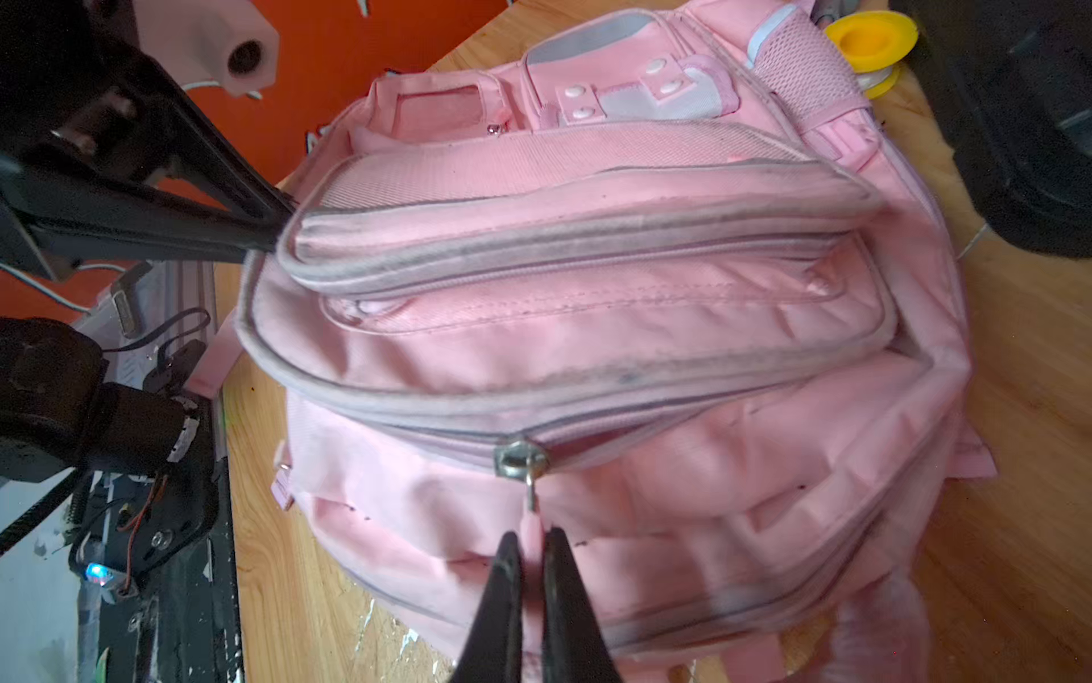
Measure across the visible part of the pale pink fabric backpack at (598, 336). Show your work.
Actual span ≈ 24.0 cm
Endpoints: (239, 331), (966, 342)
Apparent span = √((966 - 239)² + (342 - 331)²) = 727 px
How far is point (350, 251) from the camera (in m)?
0.124
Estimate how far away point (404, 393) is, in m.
0.104
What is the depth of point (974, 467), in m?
0.177
